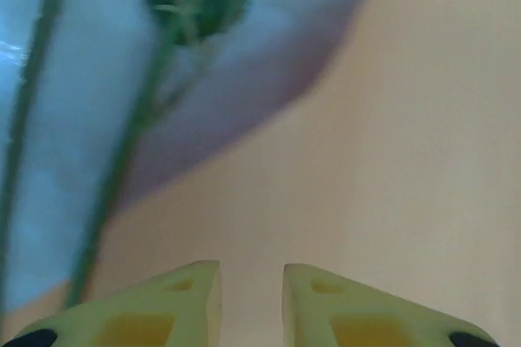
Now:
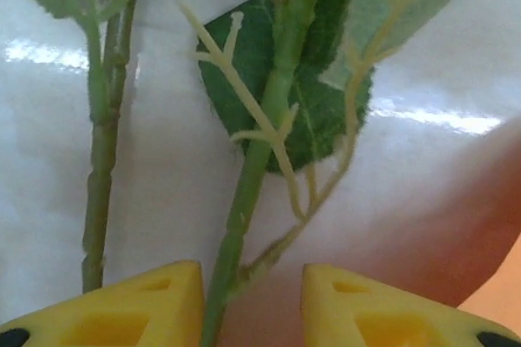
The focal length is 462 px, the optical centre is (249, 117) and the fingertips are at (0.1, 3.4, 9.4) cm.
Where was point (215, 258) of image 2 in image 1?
[134, 98]
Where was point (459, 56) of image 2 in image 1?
out of view
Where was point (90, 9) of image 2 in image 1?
out of view
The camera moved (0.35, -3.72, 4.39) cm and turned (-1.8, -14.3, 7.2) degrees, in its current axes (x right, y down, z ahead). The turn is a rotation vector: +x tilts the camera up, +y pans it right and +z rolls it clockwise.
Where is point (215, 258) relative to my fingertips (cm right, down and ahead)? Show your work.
Same point in image 1: (134, 98)
Lens distortion: small
With the camera's turn undone = (134, 98) rotated by (1.8, 14.3, -7.2) degrees = (249, 91)
Disparity in y = 91 − 258 = -167 px
Pixels from centre = 91 − 117 = -26 px
Depth = (focal length × move down − pixels from centre × move ahead) / disparity = (462 × (-3.72) − (-26) × 4.39) / (-167) = (-1718.64 − (-114.14)) / (-167) = -1604.5 / (-167) = 9.6 cm
Right of the camera = (x − centre x) × depth / focal length = (215 − 249) × 9.6 / 462 = -0.7 cm
Down from the camera = (y − centre y) × depth / focal length = (258 − 117) × 9.6 / 462 = 2.9 cm
Offset = (right, down, depth) − fingertips = (-0.7, 2.9, 9.6) − (0.1, 3.4, 9.4) = (-0.8, -0.5, 0.2) cm
Between the fingers? yes
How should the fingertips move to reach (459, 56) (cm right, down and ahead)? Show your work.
Same point in image 1: out of view, so can't triangulate
Depth by eye ≈ 10.0 cm
Right of the camera = (x − centre x) × depth / focal length = (459 − 249) × 10.0 / 462 = 4.5 cm
Down from the camera = (y − centre y) × depth / focal length = (56 − 117) × 10.0 / 462 = -1.3 cm
Offset = (right, down, depth) − fingertips = (4.5, -1.3, 10.0) − (0.1, 3.4, 9.4) = (4.4, -4.7, 0.6) cm
Between the fingers? no
